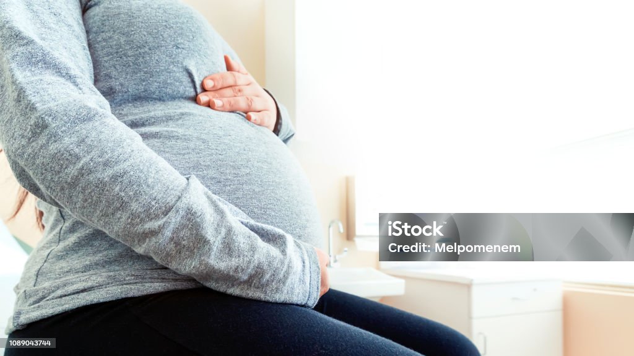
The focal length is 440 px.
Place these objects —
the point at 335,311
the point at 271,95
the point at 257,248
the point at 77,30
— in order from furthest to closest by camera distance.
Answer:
1. the point at 271,95
2. the point at 335,311
3. the point at 77,30
4. the point at 257,248

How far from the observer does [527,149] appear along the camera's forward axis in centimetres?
179

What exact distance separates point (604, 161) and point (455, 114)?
1.90 feet

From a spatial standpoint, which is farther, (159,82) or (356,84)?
(356,84)

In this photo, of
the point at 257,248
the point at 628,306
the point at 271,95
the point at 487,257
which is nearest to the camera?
the point at 257,248

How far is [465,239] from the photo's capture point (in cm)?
190

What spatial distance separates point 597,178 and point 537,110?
328 millimetres

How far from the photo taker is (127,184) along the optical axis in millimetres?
513

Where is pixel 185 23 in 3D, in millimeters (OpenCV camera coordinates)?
(-236, -277, 798)

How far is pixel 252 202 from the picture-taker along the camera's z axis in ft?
2.21

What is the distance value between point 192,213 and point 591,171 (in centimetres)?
163

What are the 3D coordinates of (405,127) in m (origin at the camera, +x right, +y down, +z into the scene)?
(0.40, -0.23, 2.00)

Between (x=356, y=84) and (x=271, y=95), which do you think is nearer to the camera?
(x=271, y=95)

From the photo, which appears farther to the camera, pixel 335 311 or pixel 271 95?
pixel 271 95

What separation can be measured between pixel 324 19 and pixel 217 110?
47.4 inches

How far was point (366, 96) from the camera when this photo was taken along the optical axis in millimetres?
1959

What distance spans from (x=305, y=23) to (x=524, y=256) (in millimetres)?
1326

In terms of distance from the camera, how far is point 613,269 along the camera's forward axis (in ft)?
5.62

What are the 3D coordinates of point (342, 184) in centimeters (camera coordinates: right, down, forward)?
(11, 3, 198)

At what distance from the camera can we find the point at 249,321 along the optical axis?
53 cm

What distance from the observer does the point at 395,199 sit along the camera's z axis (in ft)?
6.50

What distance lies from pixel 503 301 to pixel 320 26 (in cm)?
129

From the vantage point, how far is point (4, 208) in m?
1.61
